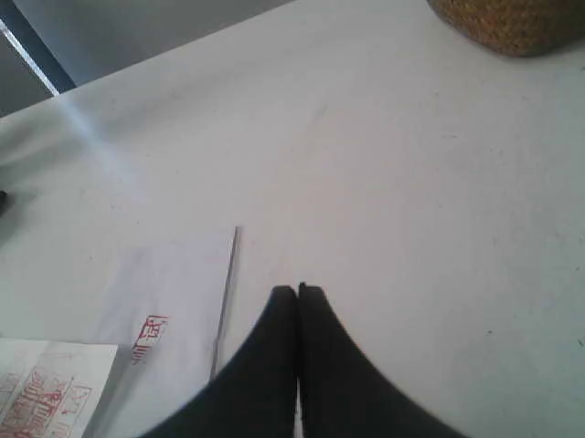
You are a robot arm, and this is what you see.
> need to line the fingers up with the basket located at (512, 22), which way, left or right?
Right.
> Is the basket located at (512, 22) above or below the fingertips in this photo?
Above.
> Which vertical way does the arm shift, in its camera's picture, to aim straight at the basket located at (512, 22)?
Up.
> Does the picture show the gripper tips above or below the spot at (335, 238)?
Below.
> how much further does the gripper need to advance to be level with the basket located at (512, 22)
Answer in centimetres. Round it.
28 centimetres.
